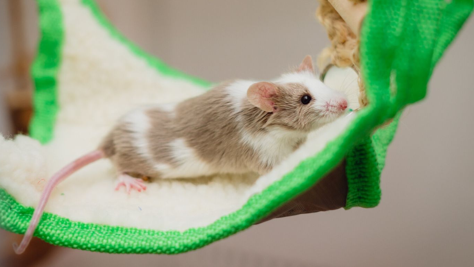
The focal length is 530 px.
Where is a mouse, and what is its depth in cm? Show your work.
Position in the image: (210, 133)
Edge pixels: (14, 244), (343, 94)
Span in the image = sqrt((343 - 14)**2 + (244 - 94)**2) = 362 px
Actual span ~ 11.5 cm
Depth = focal length * actual span / span in the image = 530 * 11.5 / 362 = 16.8 cm
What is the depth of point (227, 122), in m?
0.17
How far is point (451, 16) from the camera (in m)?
0.13
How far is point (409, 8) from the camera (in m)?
0.12
